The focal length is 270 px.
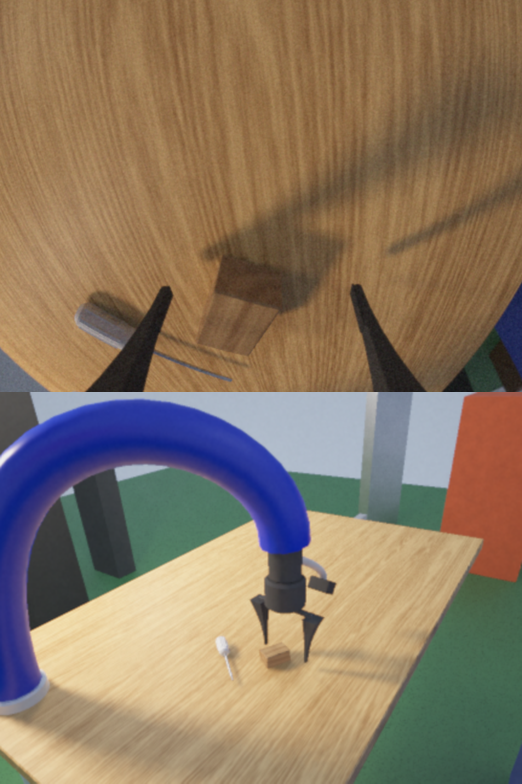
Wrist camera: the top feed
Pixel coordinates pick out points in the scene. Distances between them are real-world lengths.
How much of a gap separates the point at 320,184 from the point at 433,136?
49 mm

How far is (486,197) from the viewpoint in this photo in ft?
0.325

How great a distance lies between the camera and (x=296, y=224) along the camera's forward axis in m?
0.111

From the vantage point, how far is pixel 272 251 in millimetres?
117

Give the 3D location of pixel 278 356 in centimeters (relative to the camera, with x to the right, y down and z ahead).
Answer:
(1.1, 10.8, 16.1)

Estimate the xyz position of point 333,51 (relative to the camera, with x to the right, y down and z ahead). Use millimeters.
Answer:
(23, -48, 79)

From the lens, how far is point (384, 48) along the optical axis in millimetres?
76

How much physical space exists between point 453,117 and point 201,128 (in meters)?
0.096

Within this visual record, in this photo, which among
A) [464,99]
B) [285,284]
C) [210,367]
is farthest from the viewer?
[210,367]

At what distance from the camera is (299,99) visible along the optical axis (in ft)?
0.287

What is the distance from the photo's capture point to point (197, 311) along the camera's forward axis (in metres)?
0.141

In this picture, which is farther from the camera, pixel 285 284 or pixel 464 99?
pixel 285 284

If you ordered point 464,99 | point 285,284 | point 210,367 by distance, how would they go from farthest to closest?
1. point 210,367
2. point 285,284
3. point 464,99

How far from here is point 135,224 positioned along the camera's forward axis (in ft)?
0.377

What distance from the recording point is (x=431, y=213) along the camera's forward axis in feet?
0.344

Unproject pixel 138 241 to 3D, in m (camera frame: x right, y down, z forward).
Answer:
(-0.058, 0.021, 0.119)

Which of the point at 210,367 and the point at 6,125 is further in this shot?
the point at 210,367

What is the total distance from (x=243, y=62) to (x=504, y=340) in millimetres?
634

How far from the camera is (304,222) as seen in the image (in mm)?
110

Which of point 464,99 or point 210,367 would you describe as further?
point 210,367

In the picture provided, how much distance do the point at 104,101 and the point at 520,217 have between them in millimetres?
211

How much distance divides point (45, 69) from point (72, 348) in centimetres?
24.2

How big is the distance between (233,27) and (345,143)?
0.056 m
